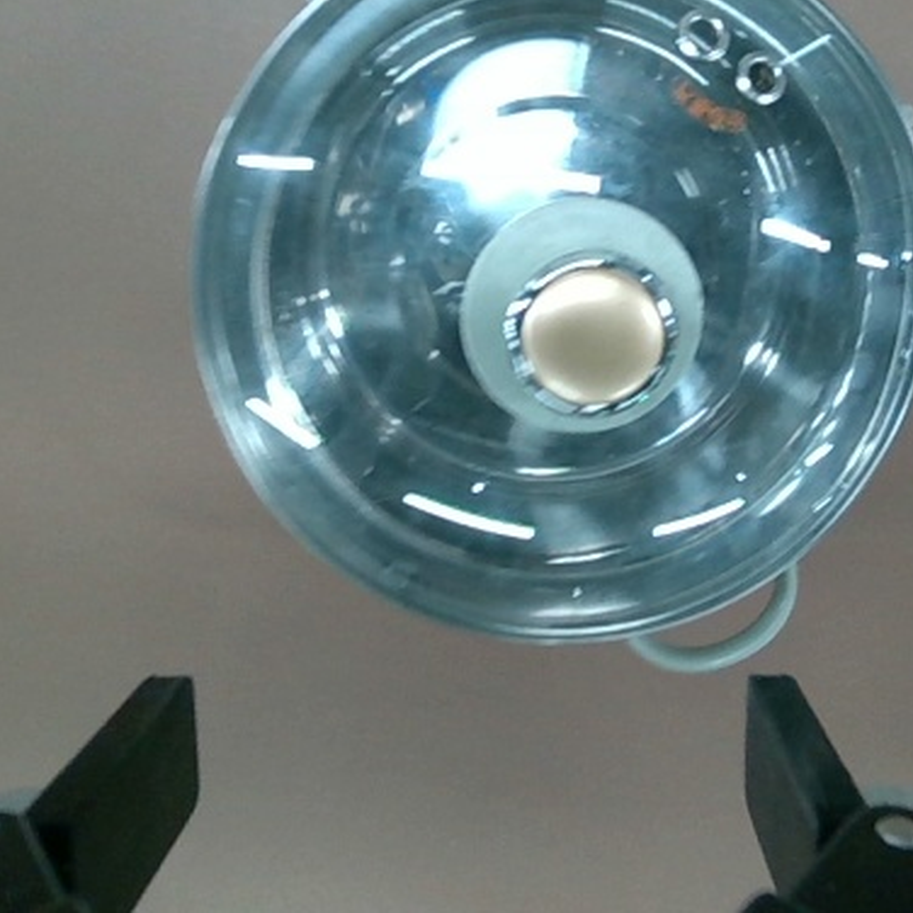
width (the round knob) (centimetres): 3.7
the round knob distance to camera (centimetres): 24.8
the lid at column 564, row 222 ↔ the round knob at column 591, row 331 distance (centimetres): 3.6
